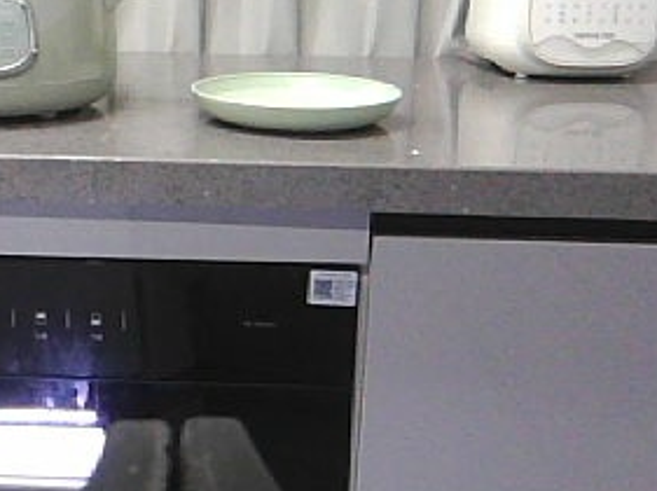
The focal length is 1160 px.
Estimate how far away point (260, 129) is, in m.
1.041
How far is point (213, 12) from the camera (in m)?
1.537
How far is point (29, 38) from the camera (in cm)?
100.7
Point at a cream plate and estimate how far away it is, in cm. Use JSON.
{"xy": [270, 111], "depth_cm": 101.0}
